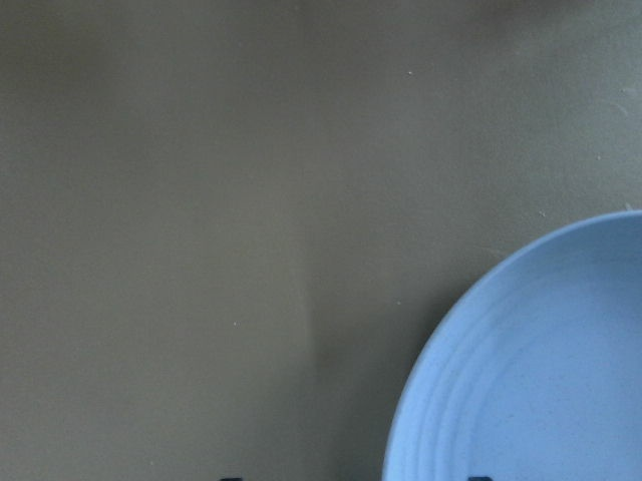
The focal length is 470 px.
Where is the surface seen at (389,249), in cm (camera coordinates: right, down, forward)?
(3.0, 0.3, 20.5)

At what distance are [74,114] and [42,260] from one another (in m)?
0.061

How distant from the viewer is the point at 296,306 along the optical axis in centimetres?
20.1

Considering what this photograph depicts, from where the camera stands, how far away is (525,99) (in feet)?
0.700

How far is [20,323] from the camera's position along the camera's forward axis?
18.9cm

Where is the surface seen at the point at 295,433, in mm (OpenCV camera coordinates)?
(-11, 81, 199)

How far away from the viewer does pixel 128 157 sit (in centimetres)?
19.5

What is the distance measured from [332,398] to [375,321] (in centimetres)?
3.8

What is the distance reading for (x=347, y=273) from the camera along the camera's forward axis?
0.666 ft

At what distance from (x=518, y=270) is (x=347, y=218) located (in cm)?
7.3

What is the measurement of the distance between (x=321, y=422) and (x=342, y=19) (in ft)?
0.578

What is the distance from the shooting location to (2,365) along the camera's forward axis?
0.616 feet

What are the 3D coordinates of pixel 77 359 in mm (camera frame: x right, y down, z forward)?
(-100, 48, 191)

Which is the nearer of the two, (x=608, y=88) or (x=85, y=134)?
(x=85, y=134)

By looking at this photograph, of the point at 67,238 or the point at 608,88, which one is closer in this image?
the point at 67,238

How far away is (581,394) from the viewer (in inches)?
8.31

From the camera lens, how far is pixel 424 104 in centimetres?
20.8

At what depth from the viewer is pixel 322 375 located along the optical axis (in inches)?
7.91

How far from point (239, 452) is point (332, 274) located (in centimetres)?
8.5

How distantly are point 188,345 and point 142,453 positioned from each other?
4.8cm
